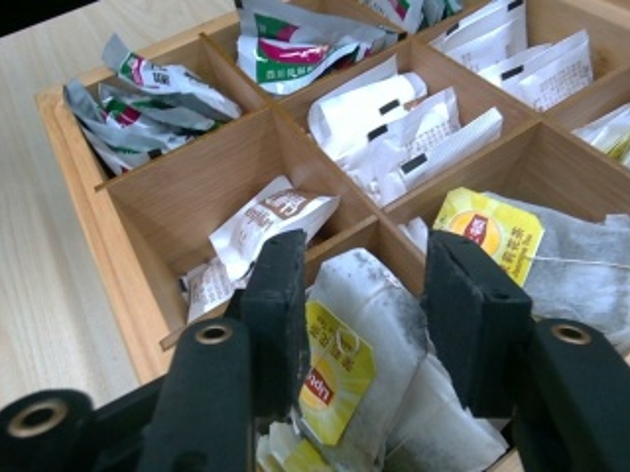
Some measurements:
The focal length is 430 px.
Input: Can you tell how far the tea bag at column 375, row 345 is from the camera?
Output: 10.4 centimeters
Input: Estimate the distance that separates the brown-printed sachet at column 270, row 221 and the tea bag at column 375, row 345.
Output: 6.8 centimeters
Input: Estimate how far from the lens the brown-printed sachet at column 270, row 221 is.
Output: 15.6 centimeters
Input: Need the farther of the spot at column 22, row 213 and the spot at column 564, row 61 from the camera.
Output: the spot at column 22, row 213
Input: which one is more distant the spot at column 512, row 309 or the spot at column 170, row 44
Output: the spot at column 170, row 44
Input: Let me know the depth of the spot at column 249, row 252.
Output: 15.7 centimeters
